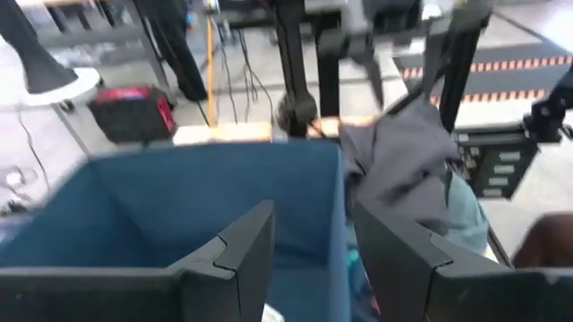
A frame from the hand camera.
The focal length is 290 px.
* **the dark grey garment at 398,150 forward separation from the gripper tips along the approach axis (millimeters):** 390
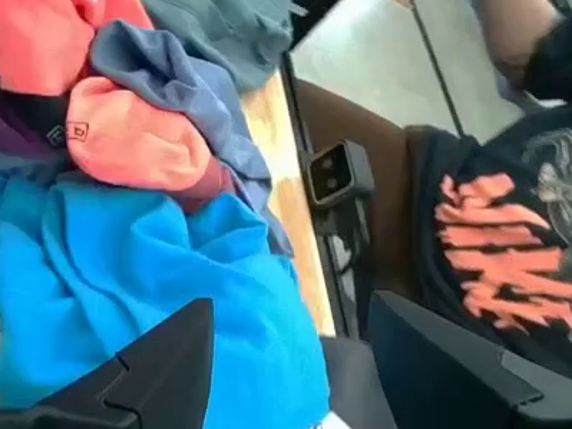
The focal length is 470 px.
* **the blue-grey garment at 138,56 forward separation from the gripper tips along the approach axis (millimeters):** 176
